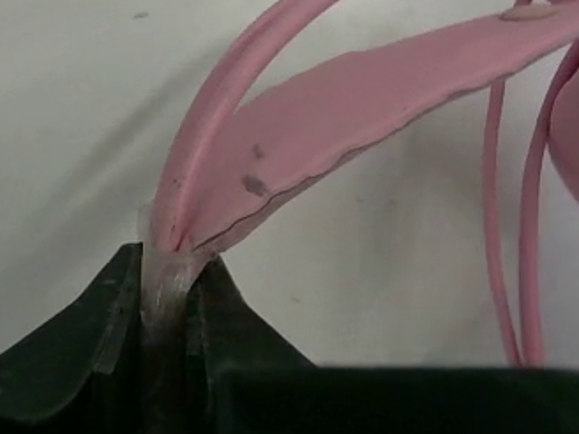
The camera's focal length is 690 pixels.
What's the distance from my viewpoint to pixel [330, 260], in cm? approximately 29 cm
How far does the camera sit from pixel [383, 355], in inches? approximately 12 in
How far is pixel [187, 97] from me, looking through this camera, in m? approximately 0.27 m
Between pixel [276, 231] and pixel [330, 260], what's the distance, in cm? approximately 3 cm
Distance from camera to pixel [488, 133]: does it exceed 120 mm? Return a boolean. true
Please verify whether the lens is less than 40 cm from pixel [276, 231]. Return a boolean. true
